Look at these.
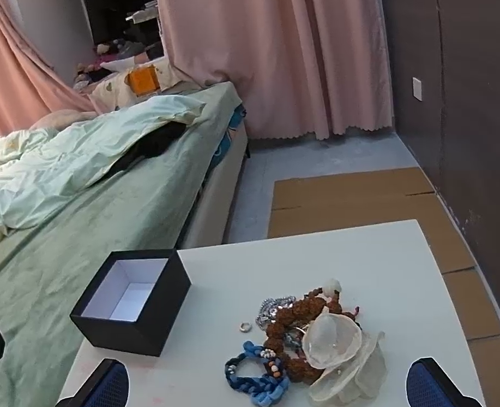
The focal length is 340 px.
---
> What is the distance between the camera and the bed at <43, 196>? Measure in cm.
About 78.2 centimeters from the camera.
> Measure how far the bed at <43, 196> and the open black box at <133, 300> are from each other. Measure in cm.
56.7 centimeters
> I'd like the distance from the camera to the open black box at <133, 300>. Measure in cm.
About 41.1 centimeters.
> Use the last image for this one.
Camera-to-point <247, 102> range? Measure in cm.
Estimated at 172.4 centimeters.
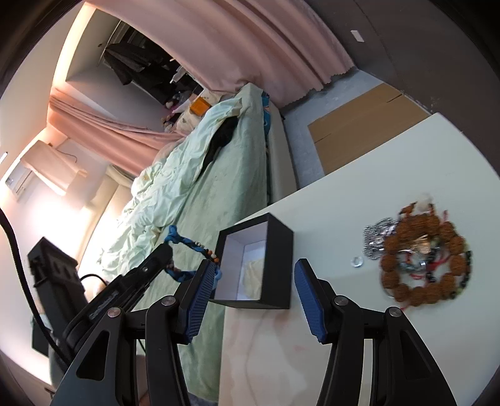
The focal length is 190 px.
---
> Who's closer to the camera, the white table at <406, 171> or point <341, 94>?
the white table at <406, 171>
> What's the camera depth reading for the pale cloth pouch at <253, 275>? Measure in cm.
28.6 centimeters or so.
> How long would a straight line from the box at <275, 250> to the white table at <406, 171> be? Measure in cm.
approx 19.7 centimeters
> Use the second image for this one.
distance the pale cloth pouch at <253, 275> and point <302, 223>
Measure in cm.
Around 10.8 centimeters.
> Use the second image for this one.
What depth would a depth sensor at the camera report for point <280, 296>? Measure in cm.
The depth is 21.1 centimeters.
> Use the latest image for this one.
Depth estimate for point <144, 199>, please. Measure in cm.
It's about 116.2 centimeters away.
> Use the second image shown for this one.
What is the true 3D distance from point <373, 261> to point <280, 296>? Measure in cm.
About 11.4 centimeters, straight-line.
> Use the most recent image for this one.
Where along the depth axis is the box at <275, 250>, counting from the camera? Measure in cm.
It's roughly 22.9 centimeters from the lens.
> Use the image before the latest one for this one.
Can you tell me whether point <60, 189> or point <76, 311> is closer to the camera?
Point <76, 311> is nearer the lens.
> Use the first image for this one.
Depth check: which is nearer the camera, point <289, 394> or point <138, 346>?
I'd say point <289, 394>.
